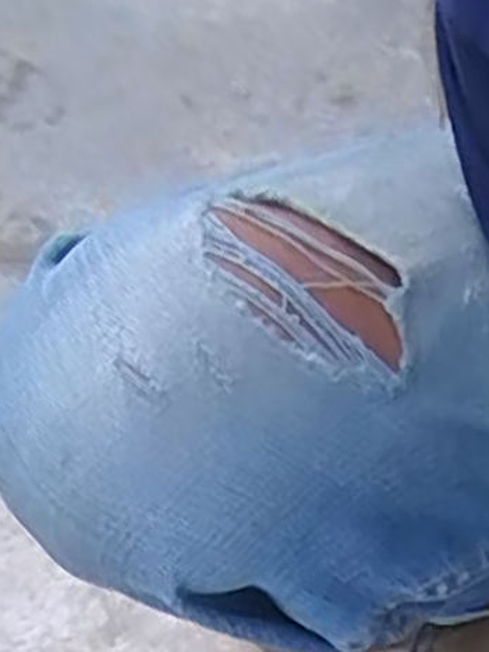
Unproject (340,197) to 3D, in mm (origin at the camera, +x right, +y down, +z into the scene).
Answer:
(27, -36, 298)

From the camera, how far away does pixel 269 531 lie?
26.0 centimetres

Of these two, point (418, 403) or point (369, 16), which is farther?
point (369, 16)

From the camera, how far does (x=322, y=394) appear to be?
0.265 m

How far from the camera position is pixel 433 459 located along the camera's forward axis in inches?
11.28

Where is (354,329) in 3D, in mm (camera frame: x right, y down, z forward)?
(29, 1, 274)

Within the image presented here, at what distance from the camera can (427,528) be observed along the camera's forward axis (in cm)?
29.2

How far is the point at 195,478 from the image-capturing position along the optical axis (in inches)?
9.83

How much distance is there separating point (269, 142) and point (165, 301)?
652mm

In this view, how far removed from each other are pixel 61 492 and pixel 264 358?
6.1cm

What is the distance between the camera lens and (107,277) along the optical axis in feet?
0.885

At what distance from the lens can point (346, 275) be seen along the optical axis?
0.277 meters

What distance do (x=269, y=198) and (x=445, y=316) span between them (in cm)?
5.9

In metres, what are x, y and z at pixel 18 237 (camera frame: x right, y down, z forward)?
(-0.184, -0.071, 0.855)

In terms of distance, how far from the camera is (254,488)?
25.4cm

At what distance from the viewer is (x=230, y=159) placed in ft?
2.930

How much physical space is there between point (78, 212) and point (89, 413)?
2.070 feet

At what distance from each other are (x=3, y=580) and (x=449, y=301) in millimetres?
497

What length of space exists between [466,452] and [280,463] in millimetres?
66
